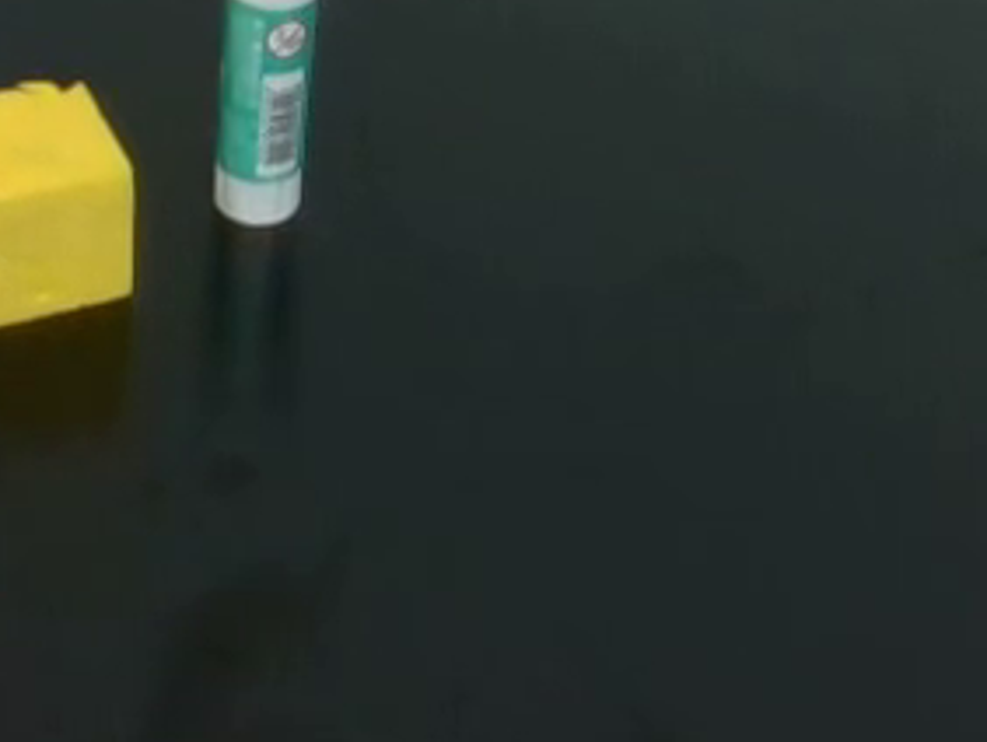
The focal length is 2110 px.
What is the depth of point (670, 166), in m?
0.446
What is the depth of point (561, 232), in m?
0.424
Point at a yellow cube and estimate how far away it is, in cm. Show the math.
Position in the image: (29, 180)
Endpoints: (7, 92), (56, 314)
Size in pixels = √((56 − 7)² + (314 − 92)²) = 227 px
Real size ≈ 4.1 cm
Depth = focal length × real size ÷ size in pixels = 2110 × 4.1 ÷ 227 = 38.1 cm
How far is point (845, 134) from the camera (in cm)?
46.3
